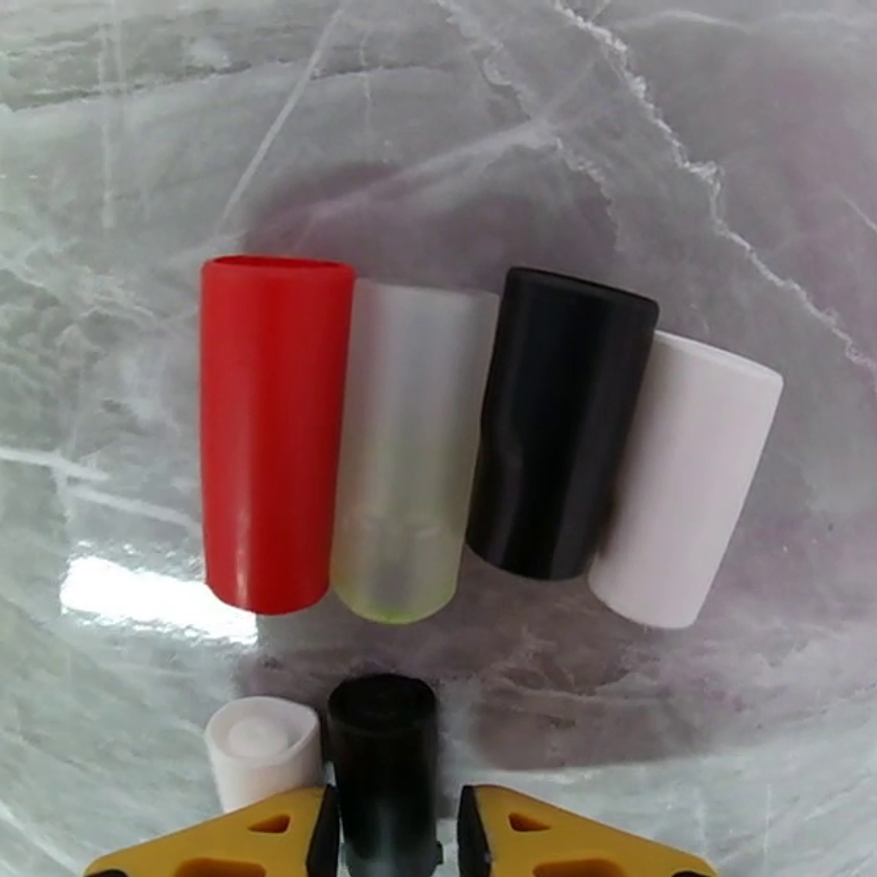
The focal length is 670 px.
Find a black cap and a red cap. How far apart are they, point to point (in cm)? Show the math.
Black cap: pixel (571, 337), depth ≈ 6.1 cm
Red cap: pixel (274, 313), depth ≈ 6.2 cm
Gap across the image ≈ 2.8 cm
Depth gap = 6.2 - 6.1 = 0.1 cm
Total distance = √(gap across the image² + depth gap²) = √(2.8² + 0.1²) = 2.8 cm
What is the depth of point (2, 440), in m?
0.085
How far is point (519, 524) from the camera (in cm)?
7.0
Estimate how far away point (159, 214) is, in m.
0.072
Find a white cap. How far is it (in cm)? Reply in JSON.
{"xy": [261, 737], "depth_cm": 8.8}
